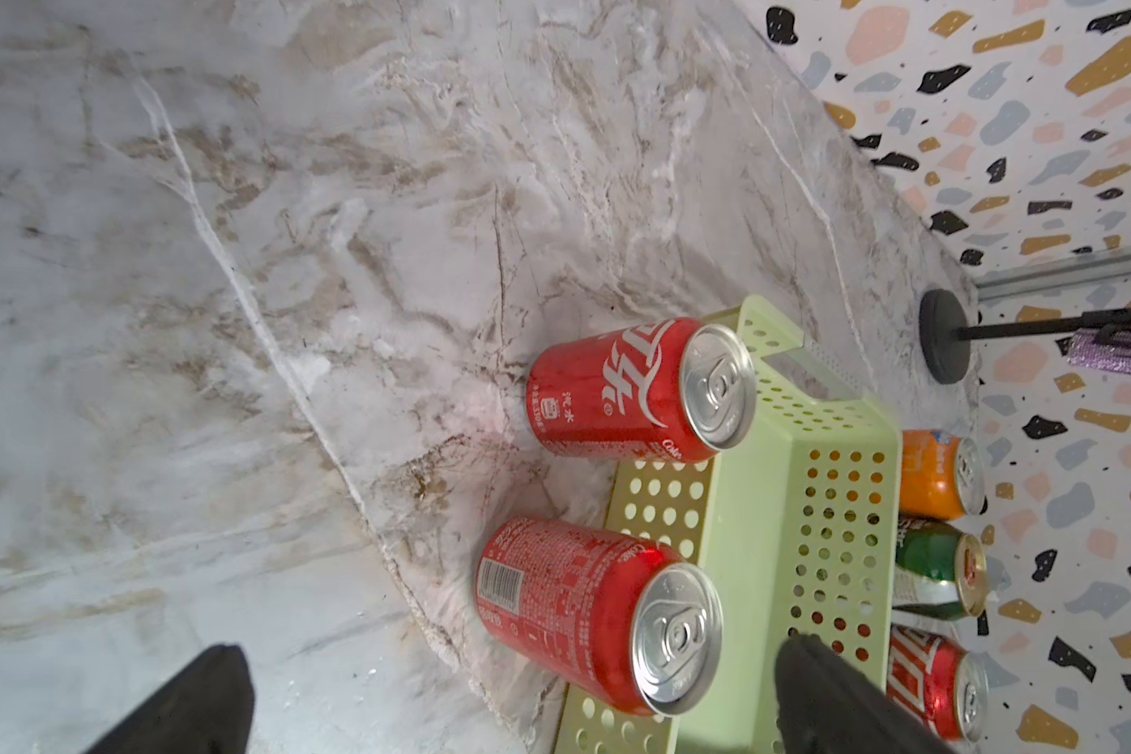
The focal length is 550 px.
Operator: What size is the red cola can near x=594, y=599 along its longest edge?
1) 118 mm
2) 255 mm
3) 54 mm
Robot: 1
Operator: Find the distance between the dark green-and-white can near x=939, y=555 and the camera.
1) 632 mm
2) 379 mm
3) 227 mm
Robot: 2
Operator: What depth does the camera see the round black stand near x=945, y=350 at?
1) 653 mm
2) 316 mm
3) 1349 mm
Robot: 1
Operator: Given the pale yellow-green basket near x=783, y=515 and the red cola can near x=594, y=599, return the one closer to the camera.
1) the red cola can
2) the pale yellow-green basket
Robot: 1
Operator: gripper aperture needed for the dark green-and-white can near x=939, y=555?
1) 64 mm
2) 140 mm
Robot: 1
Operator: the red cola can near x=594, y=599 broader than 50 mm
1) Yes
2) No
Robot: 1
